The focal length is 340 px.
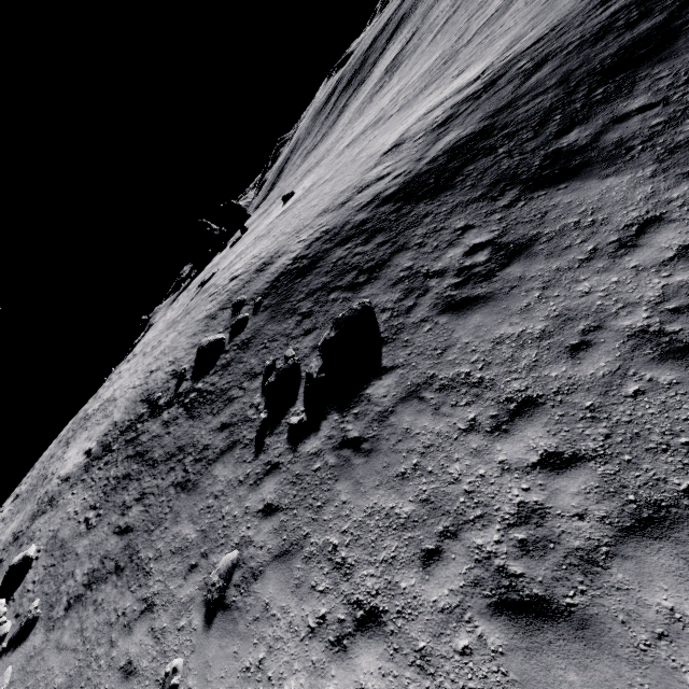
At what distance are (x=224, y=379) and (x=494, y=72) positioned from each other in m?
17.3

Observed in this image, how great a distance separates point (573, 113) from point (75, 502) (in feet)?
72.8

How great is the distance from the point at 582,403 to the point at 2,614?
1778 cm

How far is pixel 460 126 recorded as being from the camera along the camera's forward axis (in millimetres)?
14086

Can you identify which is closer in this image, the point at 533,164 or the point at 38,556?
the point at 533,164

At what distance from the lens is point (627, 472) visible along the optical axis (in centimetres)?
447

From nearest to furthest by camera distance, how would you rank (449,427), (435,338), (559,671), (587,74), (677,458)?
(559,671), (677,458), (449,427), (435,338), (587,74)

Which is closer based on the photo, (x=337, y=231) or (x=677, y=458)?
(x=677, y=458)

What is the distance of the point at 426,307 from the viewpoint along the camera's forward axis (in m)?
8.86

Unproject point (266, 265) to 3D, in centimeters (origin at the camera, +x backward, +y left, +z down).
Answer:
(-1889, 428, -434)

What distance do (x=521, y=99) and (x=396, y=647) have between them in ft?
51.0

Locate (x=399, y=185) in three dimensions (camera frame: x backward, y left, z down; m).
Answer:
(-14.41, -2.32, -6.64)

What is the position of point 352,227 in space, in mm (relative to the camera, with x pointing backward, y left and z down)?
(-14875, -349, -5044)

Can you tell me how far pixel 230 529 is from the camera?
818 cm

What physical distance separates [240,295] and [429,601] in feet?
53.7

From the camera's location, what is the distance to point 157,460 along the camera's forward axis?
40.7 ft

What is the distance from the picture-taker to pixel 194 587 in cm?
768

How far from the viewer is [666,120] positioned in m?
7.39

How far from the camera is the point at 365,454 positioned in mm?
7242

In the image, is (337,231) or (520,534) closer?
(520,534)

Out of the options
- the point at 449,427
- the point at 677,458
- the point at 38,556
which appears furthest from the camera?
the point at 38,556

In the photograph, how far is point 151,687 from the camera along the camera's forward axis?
21.9 ft

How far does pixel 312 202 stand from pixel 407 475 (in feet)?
64.9
